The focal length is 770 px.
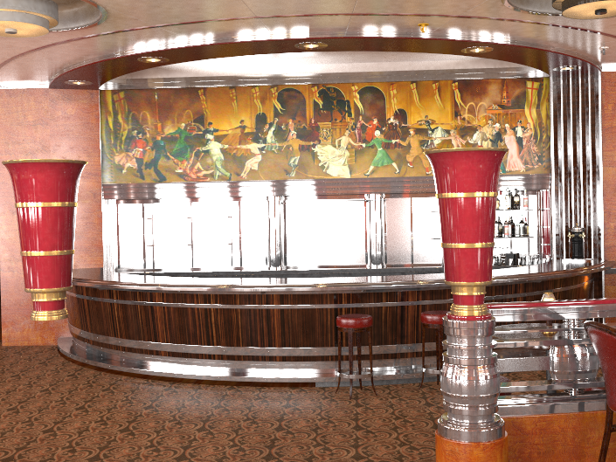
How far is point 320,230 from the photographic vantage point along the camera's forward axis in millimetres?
11022

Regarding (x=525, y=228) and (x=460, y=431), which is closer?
(x=460, y=431)

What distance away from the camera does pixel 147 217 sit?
36.7 feet

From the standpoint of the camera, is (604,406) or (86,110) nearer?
(604,406)

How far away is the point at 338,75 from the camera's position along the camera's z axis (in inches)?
420

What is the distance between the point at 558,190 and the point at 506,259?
3.87 ft

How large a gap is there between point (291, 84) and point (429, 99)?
1.92 meters

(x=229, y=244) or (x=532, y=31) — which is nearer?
(x=532, y=31)

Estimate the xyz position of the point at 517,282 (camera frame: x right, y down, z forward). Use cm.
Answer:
(229, 56, 842)

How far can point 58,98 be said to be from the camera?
10.7 metres

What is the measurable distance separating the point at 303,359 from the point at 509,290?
2.37 m

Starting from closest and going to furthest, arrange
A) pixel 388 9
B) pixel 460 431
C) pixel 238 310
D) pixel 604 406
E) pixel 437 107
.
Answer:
pixel 460 431 → pixel 604 406 → pixel 388 9 → pixel 238 310 → pixel 437 107

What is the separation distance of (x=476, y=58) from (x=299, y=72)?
2.44 m

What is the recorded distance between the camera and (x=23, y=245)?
3657mm

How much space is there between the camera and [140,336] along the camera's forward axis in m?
8.62

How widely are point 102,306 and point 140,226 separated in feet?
7.78

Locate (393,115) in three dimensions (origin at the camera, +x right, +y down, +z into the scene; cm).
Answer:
(119, -160, 1071)

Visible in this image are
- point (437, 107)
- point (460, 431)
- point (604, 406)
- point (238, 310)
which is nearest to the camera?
point (460, 431)

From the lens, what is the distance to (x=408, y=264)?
1095cm

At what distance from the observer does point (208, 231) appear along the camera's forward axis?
1112cm

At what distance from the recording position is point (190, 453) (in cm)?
574

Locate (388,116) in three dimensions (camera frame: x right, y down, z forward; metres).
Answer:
(1.12, -1.59, 10.72)

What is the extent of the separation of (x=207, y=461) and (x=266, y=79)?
6406mm
